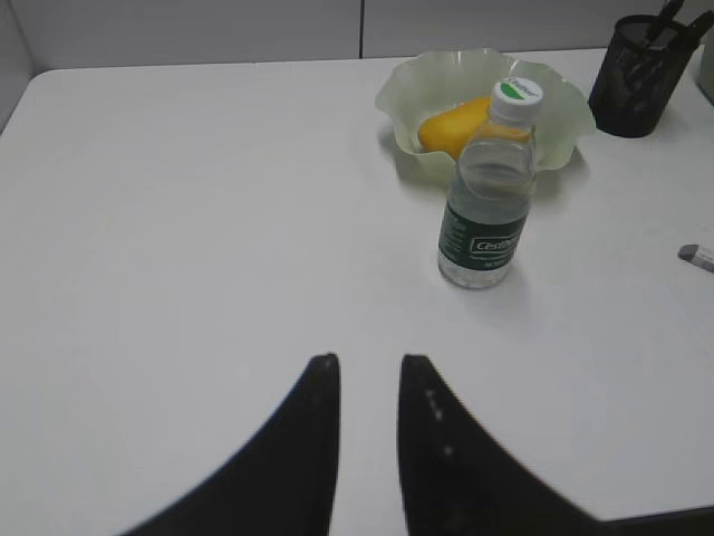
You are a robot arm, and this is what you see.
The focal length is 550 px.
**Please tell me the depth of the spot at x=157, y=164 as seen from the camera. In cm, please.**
54.8 centimetres

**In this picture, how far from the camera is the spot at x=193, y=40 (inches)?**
26.1 inches

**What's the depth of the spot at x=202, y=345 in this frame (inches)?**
16.0 inches

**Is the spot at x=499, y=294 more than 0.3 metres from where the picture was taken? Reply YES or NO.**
YES

